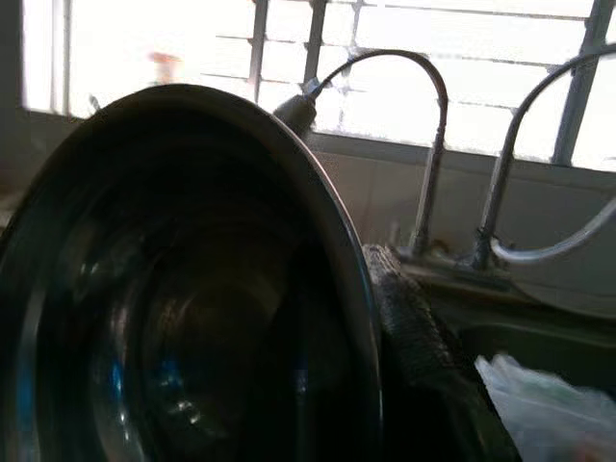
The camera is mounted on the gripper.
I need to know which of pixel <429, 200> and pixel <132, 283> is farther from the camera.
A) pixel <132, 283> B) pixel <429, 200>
B)
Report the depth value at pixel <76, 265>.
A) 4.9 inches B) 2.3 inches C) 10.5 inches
A)
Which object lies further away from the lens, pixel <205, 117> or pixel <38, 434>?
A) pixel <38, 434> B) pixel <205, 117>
A)
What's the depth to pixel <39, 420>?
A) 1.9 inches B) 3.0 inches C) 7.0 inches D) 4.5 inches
D)
